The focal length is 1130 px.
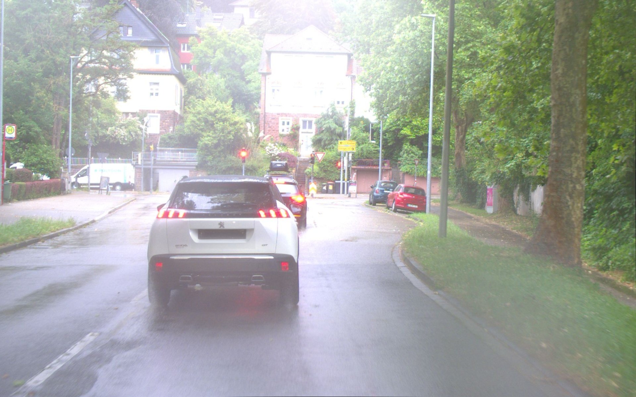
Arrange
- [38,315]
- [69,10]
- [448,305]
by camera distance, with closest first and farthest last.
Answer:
[38,315] → [448,305] → [69,10]

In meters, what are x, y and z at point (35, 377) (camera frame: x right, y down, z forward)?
(-2.09, 1.36, 8.48)

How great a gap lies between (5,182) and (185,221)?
36.1 metres

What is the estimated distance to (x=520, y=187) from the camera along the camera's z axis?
4852 cm

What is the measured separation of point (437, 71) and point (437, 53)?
2.10 metres

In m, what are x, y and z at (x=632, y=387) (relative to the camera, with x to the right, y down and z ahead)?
(2.18, 1.32, 7.81)

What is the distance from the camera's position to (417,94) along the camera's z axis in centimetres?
5228

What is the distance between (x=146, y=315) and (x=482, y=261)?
7.14 meters

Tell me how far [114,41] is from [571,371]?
69.4 meters

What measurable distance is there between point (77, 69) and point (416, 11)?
89.9 ft

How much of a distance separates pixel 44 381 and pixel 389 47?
52396mm

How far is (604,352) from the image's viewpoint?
914cm

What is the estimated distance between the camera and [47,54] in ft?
248

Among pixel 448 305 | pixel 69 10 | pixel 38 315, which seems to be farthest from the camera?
pixel 69 10

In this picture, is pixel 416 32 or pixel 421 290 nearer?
pixel 421 290

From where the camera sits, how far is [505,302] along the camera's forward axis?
12824 mm

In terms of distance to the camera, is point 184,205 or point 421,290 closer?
point 184,205

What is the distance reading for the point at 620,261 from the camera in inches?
1328

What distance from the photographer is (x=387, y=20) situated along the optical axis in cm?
6200

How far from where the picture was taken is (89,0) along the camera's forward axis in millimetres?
73761

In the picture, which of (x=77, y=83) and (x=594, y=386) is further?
(x=77, y=83)

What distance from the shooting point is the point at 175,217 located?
40.8 ft

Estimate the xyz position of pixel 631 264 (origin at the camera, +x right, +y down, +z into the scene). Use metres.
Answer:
(9.31, 2.05, 33.44)
